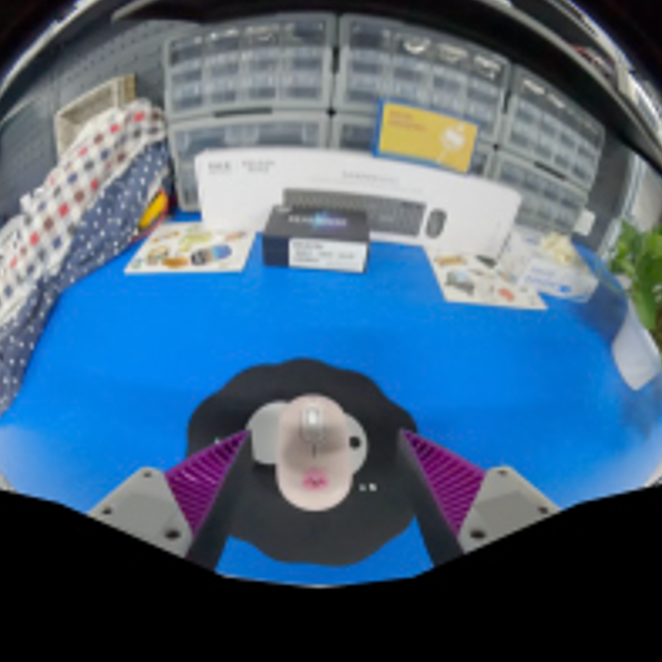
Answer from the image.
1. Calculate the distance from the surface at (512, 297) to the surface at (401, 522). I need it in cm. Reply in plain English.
The actual distance between the surface at (512, 297) and the surface at (401, 522) is close to 38.3 cm.
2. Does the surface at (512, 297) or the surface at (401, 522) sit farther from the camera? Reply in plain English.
When the surface at (512, 297) and the surface at (401, 522) are compared by camera distance, the farther is the surface at (512, 297).
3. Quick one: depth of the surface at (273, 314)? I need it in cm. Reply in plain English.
Judging by eye, the surface at (273, 314) is 35.1 cm from the camera.
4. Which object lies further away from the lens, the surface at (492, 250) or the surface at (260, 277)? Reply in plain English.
In this photo, of the surface at (492, 250) and the surface at (260, 277), the more distant one is the surface at (492, 250).
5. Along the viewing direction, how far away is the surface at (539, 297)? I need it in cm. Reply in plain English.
From the viewpoint of this photo, the surface at (539, 297) is 42.5 cm away.
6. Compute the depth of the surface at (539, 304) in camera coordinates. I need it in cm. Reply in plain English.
From the viewpoint of this photo, the surface at (539, 304) is 41.2 cm away.
